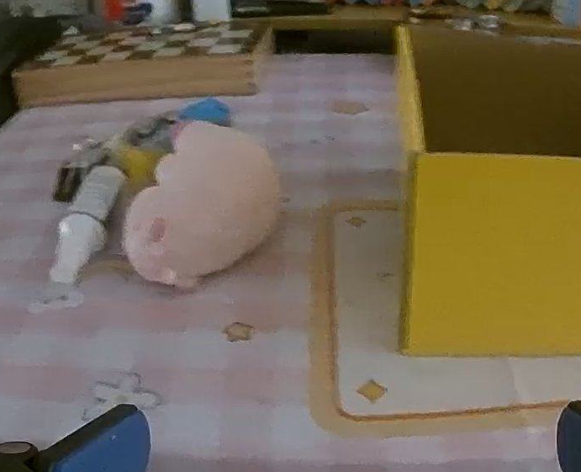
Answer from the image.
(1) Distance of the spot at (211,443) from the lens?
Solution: ~28.1 cm
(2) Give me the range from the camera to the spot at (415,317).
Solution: ~30.4 cm
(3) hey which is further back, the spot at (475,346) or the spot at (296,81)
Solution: The spot at (296,81)
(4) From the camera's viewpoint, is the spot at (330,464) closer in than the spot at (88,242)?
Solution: Yep
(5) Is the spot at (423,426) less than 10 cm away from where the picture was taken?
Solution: Nope
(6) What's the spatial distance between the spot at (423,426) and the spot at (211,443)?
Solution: ~10.0 cm
